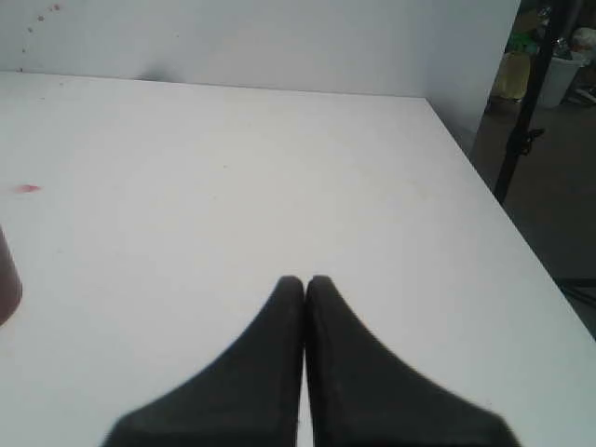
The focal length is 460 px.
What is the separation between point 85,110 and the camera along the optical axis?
594 mm

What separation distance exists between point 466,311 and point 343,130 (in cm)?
31.6

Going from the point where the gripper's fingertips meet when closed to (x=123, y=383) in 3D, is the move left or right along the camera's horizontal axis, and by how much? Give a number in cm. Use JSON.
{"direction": "left", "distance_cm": 10.4}

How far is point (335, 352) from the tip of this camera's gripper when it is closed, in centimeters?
4.2

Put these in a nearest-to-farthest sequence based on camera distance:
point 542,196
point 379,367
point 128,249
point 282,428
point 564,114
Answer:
point 282,428, point 379,367, point 128,249, point 542,196, point 564,114

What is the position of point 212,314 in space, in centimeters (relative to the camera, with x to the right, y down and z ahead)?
(-5.9, 7.7, 32.1)

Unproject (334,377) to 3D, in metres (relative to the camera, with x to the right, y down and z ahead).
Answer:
(0.006, 0.026, 0.070)

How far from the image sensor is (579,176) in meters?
2.003

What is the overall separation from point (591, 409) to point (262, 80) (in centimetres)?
58.8

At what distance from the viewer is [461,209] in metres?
0.459

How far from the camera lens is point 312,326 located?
0.095 m

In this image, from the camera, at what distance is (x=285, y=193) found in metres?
0.459

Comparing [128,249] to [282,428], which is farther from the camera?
[128,249]

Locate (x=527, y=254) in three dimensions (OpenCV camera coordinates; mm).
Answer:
(203, 44, 407)

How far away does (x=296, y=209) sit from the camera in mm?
437

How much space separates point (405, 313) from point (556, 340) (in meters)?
0.105

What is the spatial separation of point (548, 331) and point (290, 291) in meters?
0.299

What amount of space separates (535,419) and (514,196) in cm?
170.5

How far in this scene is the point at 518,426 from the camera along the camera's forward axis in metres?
0.268

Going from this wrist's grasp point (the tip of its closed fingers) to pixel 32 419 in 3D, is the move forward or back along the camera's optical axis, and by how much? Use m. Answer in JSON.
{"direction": "forward", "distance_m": 0.129}

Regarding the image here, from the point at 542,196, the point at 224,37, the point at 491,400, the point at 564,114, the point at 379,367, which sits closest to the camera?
the point at 379,367

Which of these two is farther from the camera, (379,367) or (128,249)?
(128,249)

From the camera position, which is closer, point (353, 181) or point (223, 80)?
point (353, 181)

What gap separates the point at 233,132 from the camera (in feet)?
1.865

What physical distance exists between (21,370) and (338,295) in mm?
253

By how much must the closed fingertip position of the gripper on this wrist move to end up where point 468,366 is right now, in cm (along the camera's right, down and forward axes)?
(11.0, 7.2, 18.0)

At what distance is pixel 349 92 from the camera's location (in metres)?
0.727
